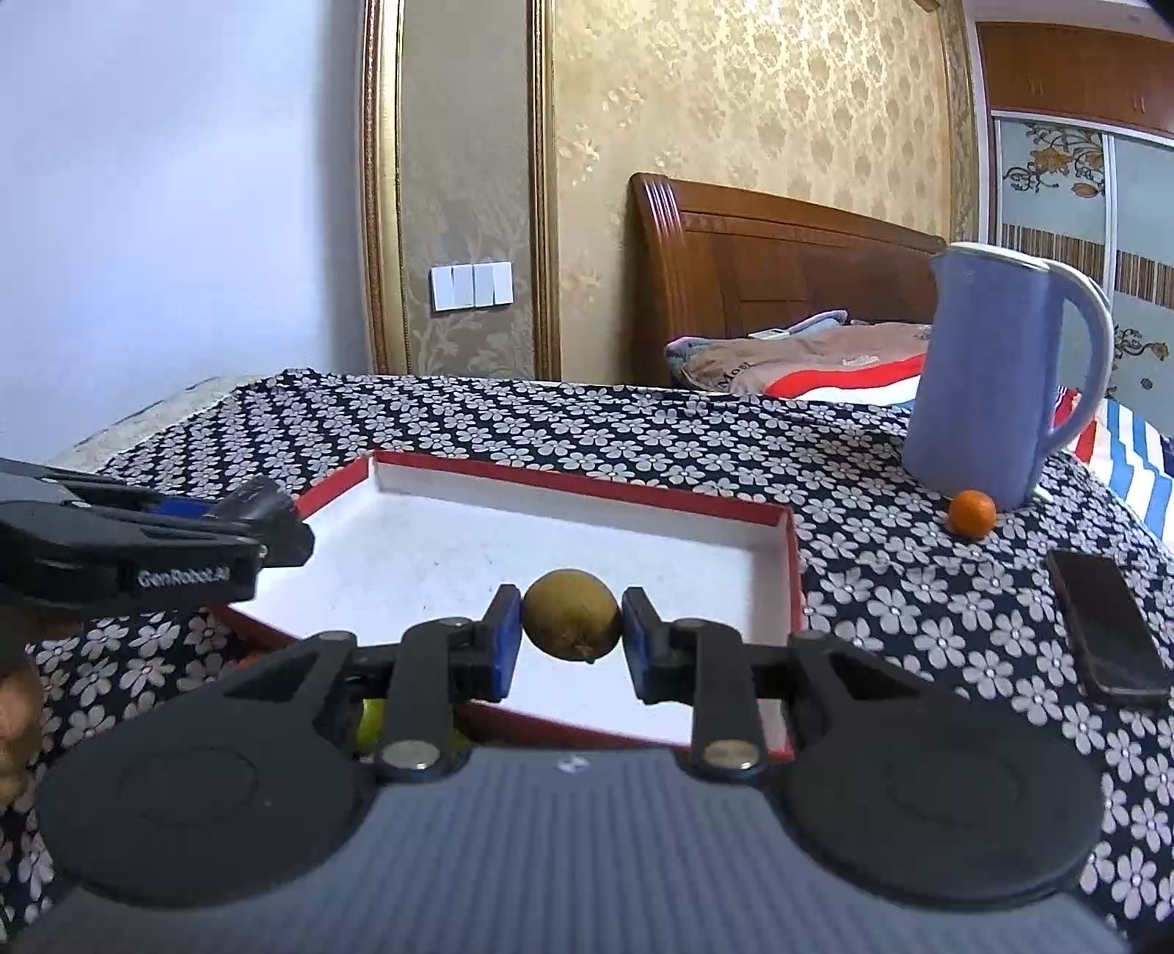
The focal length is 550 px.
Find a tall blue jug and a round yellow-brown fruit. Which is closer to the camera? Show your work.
Tall blue jug: pixel (1004, 381), depth ≈ 36.7 cm
Round yellow-brown fruit: pixel (571, 614), depth ≈ 13.1 cm
Comparison: 13.1 < 36.7
Answer: round yellow-brown fruit
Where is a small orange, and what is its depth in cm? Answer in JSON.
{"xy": [972, 514], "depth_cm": 34.7}
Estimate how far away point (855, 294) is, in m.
1.615
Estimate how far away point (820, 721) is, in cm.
6.4
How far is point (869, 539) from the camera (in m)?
0.364
